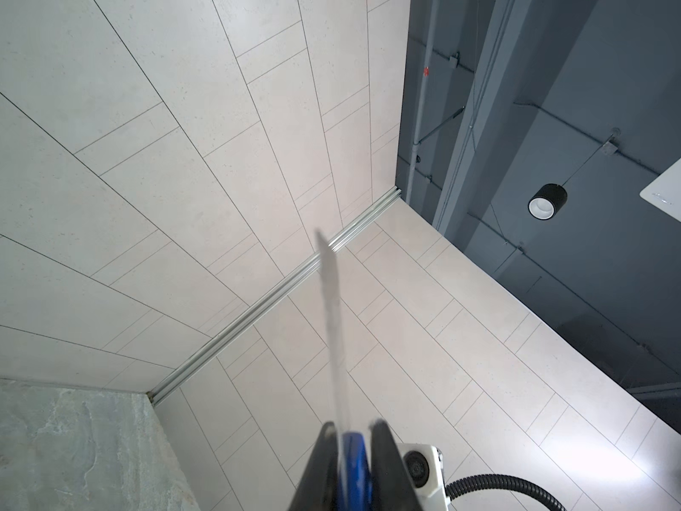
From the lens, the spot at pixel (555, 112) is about 1.67 meters away.
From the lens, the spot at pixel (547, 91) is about 1.65 meters away.
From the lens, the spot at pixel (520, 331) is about 0.75 meters away.
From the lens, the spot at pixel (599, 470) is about 0.60 meters away.
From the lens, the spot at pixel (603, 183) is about 1.68 meters away.
